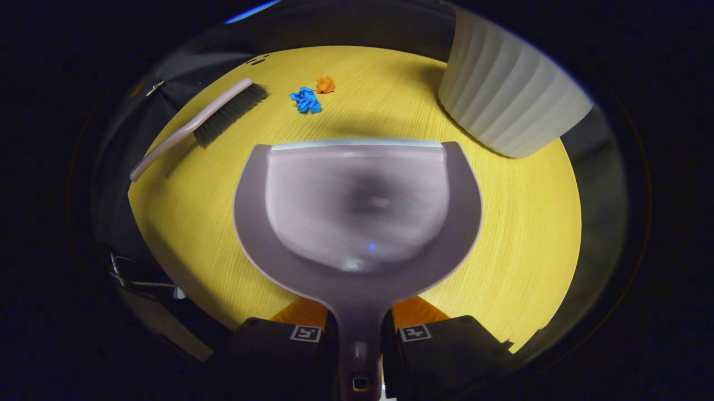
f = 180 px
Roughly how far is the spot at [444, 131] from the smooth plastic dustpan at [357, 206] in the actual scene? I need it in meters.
0.150 m
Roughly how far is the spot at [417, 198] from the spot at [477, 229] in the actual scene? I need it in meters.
0.062 m
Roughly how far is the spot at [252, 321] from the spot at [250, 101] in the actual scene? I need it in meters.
0.306 m
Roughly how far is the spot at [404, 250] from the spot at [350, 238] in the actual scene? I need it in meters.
0.047 m
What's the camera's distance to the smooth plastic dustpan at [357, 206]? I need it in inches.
6.1 in
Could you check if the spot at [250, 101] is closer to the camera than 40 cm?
Yes
